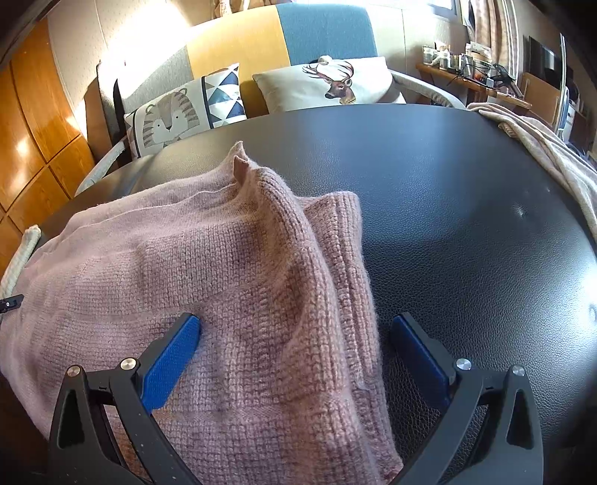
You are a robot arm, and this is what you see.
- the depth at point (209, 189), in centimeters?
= 20.0
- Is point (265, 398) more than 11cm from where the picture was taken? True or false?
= False
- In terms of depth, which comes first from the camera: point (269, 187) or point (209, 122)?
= point (269, 187)
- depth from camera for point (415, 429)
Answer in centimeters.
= 7.5
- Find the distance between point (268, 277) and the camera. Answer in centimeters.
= 11.8
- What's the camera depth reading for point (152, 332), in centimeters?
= 11.4
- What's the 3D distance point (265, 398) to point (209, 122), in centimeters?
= 82.2
